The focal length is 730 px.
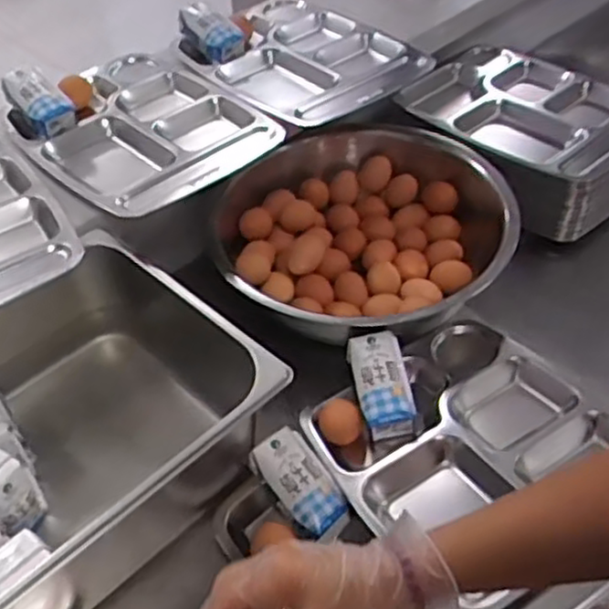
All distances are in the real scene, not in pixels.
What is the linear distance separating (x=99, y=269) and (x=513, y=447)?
0.466 m

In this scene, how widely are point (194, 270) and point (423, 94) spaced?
1.633 feet

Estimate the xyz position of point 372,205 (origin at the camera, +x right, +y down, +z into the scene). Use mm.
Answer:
(92, -135, 992)

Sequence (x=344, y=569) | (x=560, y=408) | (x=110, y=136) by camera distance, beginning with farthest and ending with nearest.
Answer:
(x=110, y=136) → (x=560, y=408) → (x=344, y=569)

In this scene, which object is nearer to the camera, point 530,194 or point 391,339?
point 391,339

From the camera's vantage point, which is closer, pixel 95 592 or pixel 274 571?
pixel 274 571

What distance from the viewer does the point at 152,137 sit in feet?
2.879

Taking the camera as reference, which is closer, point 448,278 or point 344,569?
point 344,569

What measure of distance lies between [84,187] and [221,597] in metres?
0.519

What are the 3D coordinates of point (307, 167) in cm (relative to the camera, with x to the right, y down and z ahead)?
(0.4, -18.7, 99.4)

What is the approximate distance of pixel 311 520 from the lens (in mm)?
663

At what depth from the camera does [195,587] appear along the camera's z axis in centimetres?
66.8

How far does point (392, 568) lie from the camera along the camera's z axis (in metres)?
0.444

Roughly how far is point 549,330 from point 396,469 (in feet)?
1.017

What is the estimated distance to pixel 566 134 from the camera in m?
1.002

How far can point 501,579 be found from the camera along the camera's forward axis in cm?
46.2

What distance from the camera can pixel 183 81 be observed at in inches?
38.02

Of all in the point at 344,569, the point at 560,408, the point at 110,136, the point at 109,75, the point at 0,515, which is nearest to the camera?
the point at 344,569

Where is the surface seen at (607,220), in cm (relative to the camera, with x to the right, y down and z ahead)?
(41.3, -11.4, 99.2)

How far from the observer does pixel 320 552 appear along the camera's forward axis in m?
0.459

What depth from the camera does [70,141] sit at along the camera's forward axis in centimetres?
88.0

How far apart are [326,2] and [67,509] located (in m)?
0.834

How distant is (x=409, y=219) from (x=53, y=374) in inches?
19.03
